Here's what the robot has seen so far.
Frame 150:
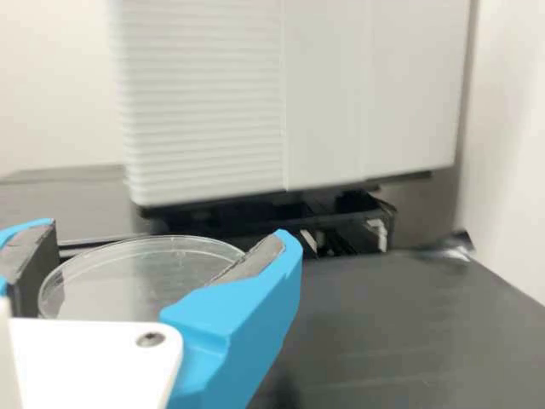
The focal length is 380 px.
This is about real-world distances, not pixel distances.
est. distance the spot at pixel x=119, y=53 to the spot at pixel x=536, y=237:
362 millimetres.
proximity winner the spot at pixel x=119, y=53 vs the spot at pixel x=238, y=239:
The spot at pixel x=119, y=53.
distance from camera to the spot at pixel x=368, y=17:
306 millimetres.
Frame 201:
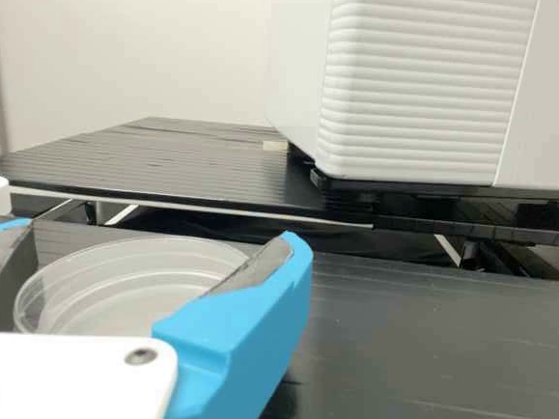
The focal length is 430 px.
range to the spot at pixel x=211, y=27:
1042 millimetres.
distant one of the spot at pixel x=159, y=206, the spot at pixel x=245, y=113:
The spot at pixel x=245, y=113.
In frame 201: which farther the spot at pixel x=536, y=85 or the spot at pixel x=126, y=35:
The spot at pixel x=126, y=35.
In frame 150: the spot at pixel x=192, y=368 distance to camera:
67 millimetres.
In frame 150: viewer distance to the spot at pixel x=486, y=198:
367 millimetres.
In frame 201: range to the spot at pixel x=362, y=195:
405 millimetres.
